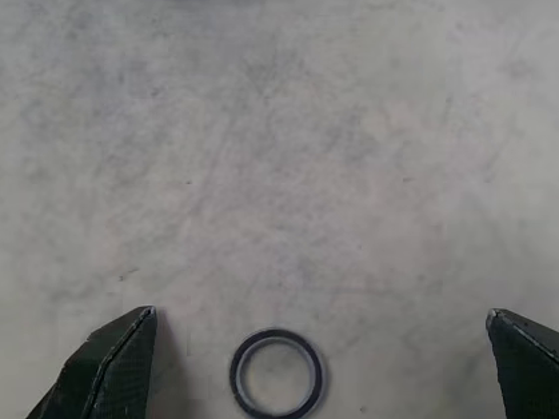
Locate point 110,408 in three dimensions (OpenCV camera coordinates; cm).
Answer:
(-2.4, 2.9, 7.3)

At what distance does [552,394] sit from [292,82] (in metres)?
0.089

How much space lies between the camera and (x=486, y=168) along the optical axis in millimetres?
129

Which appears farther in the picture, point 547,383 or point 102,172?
point 102,172

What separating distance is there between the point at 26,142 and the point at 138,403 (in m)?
0.069

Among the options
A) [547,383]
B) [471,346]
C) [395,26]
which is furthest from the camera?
[395,26]

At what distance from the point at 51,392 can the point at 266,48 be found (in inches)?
3.84

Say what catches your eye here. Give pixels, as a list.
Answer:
- small black ring (278, 376)

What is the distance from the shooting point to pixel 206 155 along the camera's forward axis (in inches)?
4.81

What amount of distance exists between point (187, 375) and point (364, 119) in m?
0.073

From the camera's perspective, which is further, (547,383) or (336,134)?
(336,134)

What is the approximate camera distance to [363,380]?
0.339 ft

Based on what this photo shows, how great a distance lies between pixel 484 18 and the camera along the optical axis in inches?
5.86

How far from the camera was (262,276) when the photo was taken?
11.1 centimetres

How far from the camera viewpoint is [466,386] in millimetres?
105

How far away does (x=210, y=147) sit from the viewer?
4.84 inches

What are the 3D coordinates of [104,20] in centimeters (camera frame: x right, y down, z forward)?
(-4.4, -4.7, 13.4)

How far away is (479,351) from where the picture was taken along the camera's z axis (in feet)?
0.355
